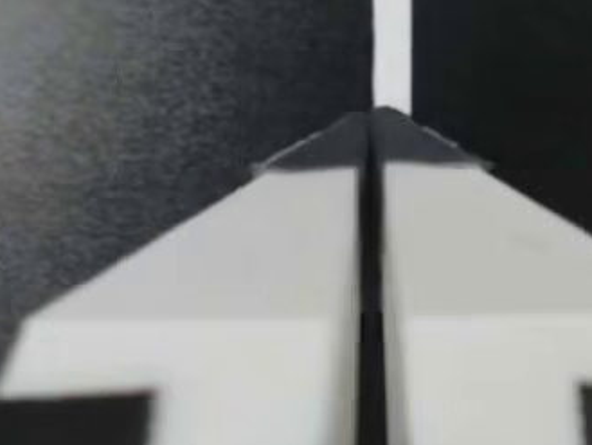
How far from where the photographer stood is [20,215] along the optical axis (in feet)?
0.94

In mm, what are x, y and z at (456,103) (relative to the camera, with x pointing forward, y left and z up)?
(278, -39, 29)

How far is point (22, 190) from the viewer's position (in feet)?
0.94

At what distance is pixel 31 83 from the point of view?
285mm

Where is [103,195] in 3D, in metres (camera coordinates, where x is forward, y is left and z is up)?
(0.285, 0.047, 0.007)

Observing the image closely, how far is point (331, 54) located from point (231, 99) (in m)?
0.03

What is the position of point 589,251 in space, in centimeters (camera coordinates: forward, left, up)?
(7.8, -2.0, -0.2)

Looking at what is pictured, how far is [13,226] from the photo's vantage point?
0.29 metres

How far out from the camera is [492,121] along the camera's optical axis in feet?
0.91

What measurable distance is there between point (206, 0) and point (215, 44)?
1.1cm

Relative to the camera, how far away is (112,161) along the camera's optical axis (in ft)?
0.94

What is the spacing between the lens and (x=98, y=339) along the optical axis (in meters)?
0.07

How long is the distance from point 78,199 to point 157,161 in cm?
2.2

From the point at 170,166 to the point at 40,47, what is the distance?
44 mm

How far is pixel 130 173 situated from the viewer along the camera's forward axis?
0.934 ft

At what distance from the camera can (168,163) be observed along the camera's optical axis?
28.4cm
